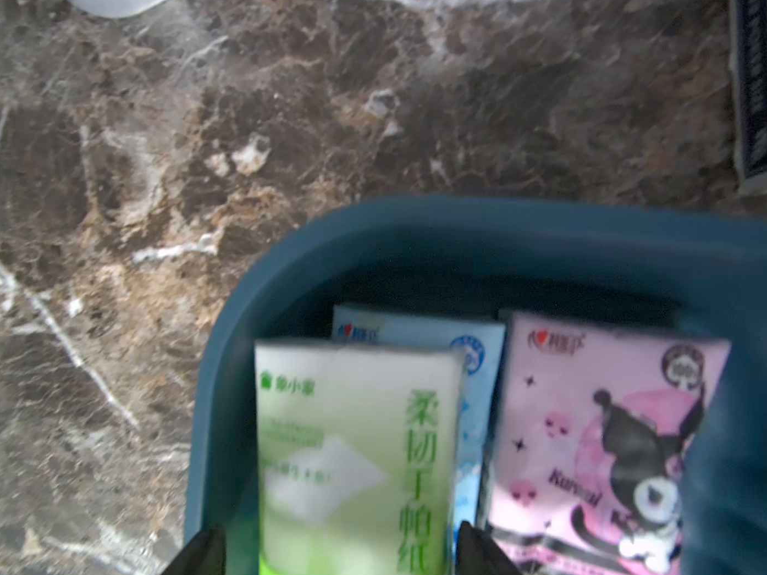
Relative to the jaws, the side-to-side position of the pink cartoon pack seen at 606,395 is 2.7 inches to the right.
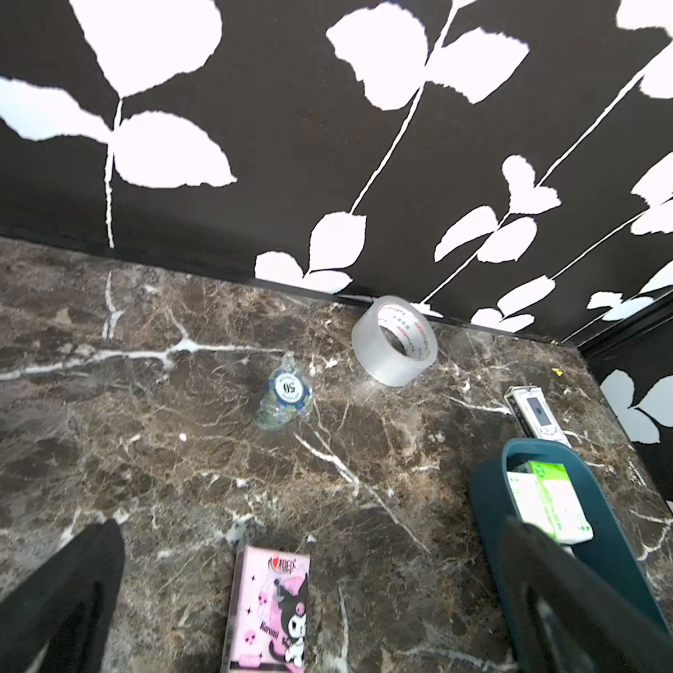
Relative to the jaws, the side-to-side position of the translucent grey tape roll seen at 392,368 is 3.4 inches to the right.
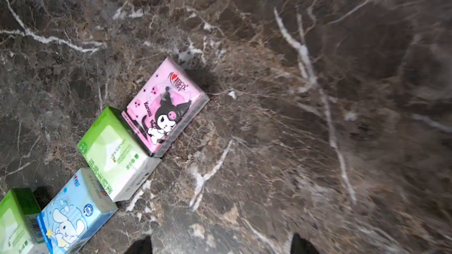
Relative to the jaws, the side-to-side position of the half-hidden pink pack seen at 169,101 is 1.8 inches to the left.
